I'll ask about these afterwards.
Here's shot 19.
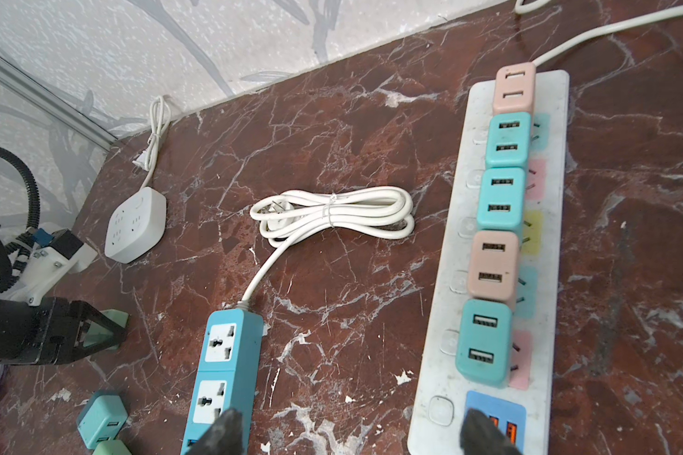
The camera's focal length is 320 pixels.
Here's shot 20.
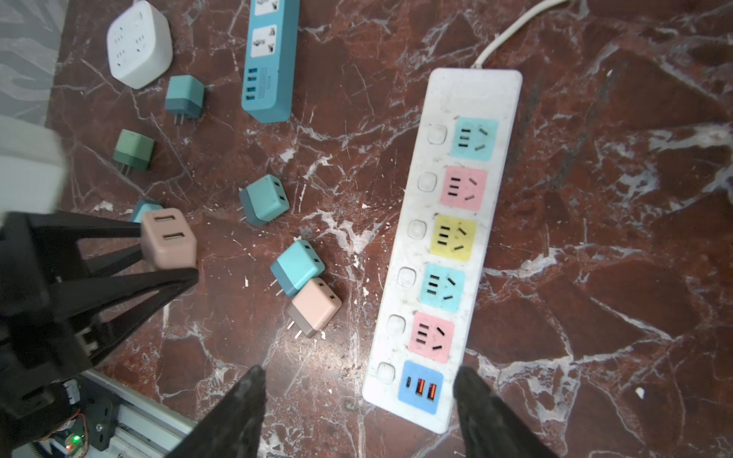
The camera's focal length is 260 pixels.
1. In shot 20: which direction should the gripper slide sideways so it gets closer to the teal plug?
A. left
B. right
A.
